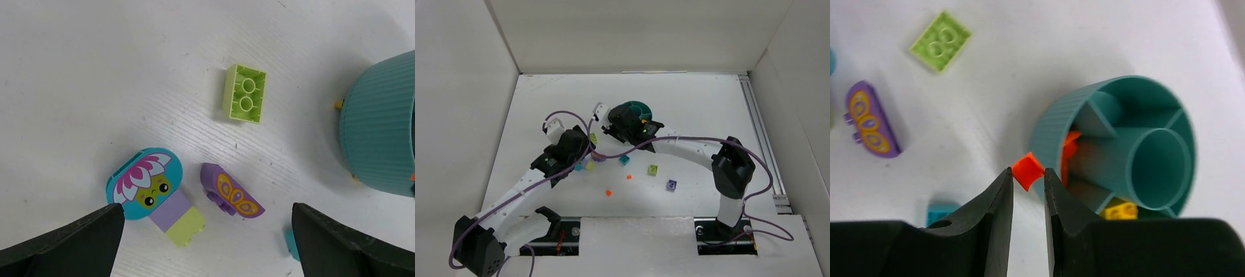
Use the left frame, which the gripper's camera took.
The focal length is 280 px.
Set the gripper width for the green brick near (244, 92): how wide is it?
Somewhere near 3.5 cm.
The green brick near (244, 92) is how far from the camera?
Depth: 25.1 cm.
